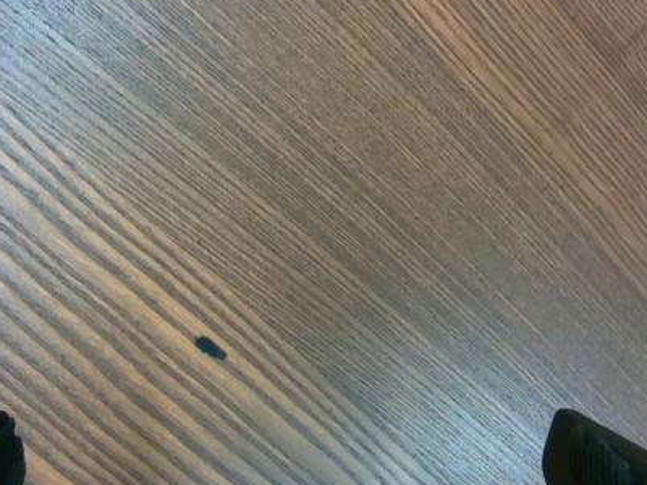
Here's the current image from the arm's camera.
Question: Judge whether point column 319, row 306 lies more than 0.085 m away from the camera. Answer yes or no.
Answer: yes

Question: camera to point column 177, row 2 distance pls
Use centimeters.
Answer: 17.7 cm

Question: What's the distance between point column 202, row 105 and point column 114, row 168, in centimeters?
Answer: 3.8 cm

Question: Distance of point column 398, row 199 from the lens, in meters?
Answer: 0.206 m

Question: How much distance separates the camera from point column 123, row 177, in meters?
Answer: 0.178 m

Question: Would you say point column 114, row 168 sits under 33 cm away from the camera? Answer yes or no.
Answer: yes

